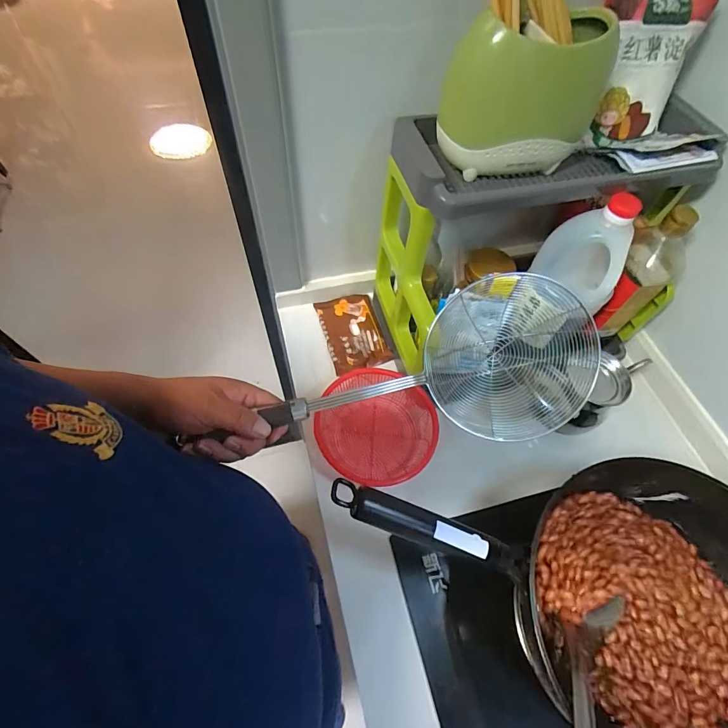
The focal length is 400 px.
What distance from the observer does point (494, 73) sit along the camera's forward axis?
0.431 m

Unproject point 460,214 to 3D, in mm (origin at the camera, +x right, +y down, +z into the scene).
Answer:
(109, -170, 454)

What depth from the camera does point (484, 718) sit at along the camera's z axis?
0.459 metres

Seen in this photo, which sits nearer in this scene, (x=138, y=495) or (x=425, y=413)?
(x=138, y=495)

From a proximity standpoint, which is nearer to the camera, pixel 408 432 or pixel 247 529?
pixel 247 529

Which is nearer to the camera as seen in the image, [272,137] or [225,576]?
[225,576]

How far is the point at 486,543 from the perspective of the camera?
0.380 meters

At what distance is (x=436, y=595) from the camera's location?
0.518m

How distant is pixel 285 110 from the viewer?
577 mm

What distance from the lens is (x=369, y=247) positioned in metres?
0.694

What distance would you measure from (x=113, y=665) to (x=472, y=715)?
400 mm

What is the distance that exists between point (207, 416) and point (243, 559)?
0.134m

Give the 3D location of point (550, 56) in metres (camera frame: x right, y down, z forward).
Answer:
(0.184, -0.303, 0.393)

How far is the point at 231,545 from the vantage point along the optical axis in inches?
14.19

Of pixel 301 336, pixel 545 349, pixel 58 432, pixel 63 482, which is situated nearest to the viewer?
pixel 58 432

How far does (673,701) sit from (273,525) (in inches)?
17.61

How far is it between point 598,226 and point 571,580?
41.9cm

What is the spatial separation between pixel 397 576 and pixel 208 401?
0.350m

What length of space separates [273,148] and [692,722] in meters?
0.873

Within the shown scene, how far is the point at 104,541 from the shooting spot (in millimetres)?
330

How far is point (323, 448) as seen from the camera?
0.543 meters

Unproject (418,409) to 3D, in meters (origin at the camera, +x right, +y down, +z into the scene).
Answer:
(0.083, 0.070, 0.610)

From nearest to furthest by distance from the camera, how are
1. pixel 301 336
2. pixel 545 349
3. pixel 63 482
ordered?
1. pixel 63 482
2. pixel 545 349
3. pixel 301 336
